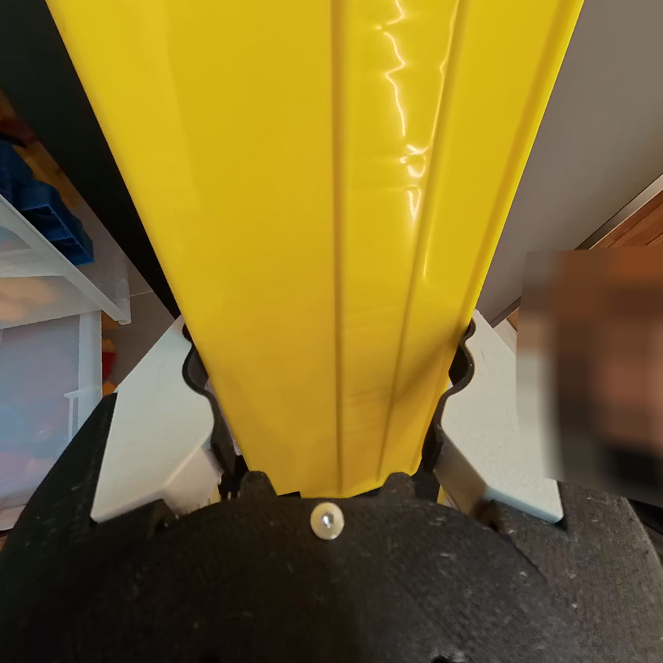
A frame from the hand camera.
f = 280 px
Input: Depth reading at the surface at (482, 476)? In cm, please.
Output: 6.1
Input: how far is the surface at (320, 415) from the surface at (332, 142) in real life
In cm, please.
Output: 10.4
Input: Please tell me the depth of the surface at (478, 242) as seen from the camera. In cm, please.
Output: 9.3
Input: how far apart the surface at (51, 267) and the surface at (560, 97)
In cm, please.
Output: 59.6
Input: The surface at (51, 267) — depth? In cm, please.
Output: 22.6
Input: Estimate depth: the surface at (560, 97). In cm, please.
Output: 35.9
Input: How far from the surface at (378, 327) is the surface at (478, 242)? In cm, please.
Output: 4.4
